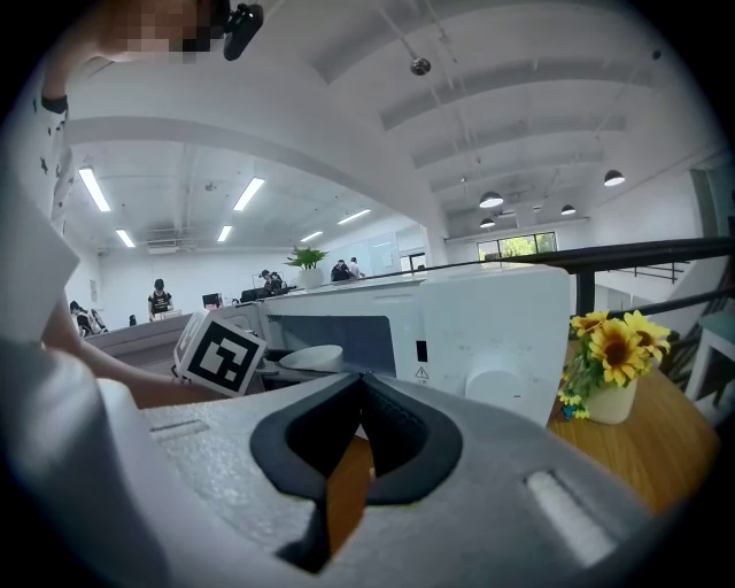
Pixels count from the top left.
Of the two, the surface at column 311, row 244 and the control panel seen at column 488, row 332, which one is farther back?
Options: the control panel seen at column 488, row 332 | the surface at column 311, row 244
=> the surface at column 311, row 244
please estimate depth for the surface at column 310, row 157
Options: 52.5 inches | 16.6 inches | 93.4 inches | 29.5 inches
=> 52.5 inches
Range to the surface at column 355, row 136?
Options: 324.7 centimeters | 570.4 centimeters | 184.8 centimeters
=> 184.8 centimeters
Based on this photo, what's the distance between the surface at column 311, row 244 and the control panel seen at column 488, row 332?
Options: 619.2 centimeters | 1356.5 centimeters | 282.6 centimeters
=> 619.2 centimeters
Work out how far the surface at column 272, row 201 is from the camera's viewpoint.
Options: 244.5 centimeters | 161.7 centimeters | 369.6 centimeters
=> 369.6 centimeters
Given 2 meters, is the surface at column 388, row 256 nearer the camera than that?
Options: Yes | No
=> No
